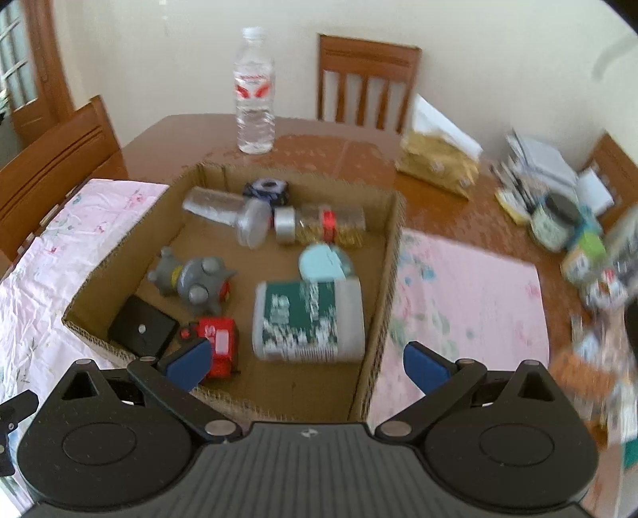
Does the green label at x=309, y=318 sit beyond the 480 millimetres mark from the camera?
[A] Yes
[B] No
B

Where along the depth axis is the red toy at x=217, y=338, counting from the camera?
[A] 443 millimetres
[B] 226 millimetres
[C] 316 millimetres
B

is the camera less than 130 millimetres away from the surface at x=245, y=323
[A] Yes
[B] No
B

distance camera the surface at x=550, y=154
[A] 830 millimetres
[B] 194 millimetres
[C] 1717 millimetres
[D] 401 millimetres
A

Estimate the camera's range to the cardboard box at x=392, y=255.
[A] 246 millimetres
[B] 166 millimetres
A

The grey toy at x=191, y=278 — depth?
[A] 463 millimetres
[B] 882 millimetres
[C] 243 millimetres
C

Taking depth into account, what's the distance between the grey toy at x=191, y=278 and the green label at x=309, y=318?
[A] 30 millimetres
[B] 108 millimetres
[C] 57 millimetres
B

